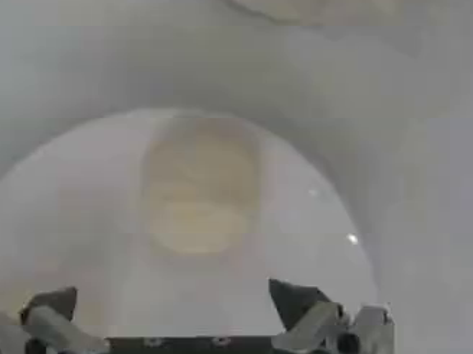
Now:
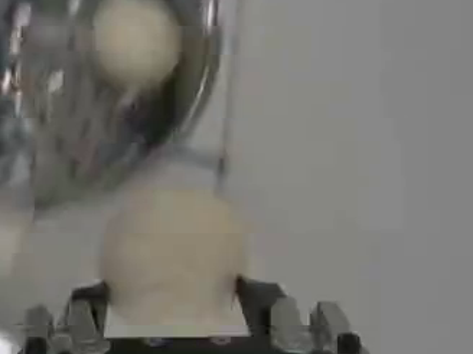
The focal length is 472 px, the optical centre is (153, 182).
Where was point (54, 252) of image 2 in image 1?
[338, 146]
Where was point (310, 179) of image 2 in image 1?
out of view
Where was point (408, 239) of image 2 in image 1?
out of view
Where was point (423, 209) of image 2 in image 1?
out of view
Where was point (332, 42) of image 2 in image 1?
out of view
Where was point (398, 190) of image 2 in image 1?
out of view
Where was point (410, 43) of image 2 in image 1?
out of view
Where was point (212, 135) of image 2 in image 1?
out of view
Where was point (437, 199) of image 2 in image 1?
out of view
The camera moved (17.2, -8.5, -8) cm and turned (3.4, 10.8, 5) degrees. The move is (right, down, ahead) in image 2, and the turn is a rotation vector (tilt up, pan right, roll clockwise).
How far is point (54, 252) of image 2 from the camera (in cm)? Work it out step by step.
Same point in image 1: (338, 146)
Lens distortion: small
Without the rotation = (338, 146) rotated by (-3.4, -10.8, -5) degrees = (239, 164)
Shift in x = 239 - 54 = 185 px
Pixels from centre = 239 - 153 = 86 px
Depth = (focal length * move right - pixels from centre * move ahead) / shift = (472 * 17.2 - 86 * (-8)) / 185 = (8118.4 - (-688)) / 185 = 8806.4 / 185 = 47.6 cm
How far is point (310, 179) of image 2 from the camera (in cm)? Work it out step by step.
Same point in image 1: out of view, so can't triangulate
Estimated depth ~ 49.1 cm
